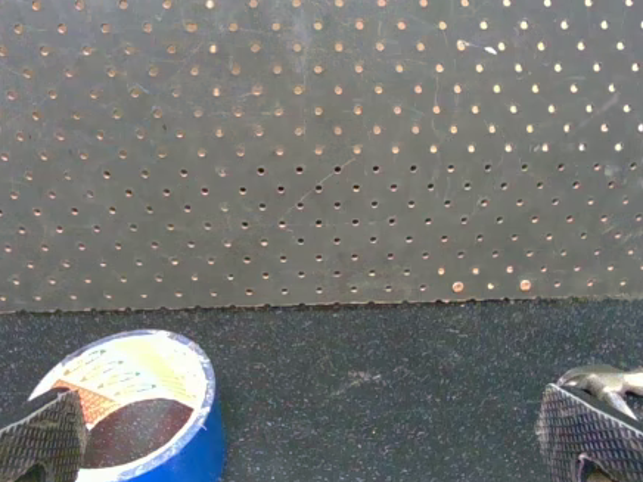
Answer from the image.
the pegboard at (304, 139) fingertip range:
24.0 centimetres
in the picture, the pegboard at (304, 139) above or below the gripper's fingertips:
above
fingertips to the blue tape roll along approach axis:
6.1 centimetres
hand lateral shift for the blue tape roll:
left by 6.5 centimetres
